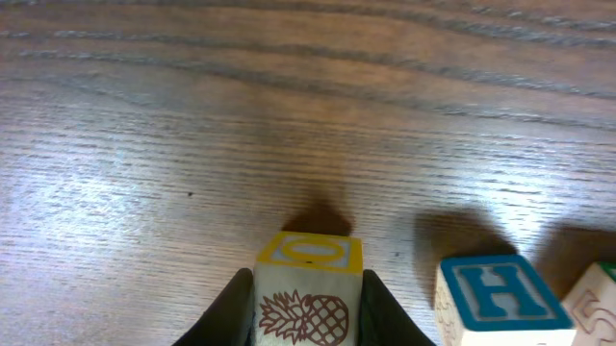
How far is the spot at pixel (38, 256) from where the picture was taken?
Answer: The spot at pixel (38, 256) sits about 129 mm away.
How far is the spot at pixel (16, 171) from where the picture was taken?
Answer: The spot at pixel (16, 171) sits about 110 mm away.
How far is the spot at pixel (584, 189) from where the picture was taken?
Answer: The spot at pixel (584, 189) sits about 99 mm away.
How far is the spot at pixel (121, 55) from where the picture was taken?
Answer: The spot at pixel (121, 55) sits about 89 mm away.
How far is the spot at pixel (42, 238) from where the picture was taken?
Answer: The spot at pixel (42, 238) sits about 124 mm away.
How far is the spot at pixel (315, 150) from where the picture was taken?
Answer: The spot at pixel (315, 150) sits about 99 mm away.
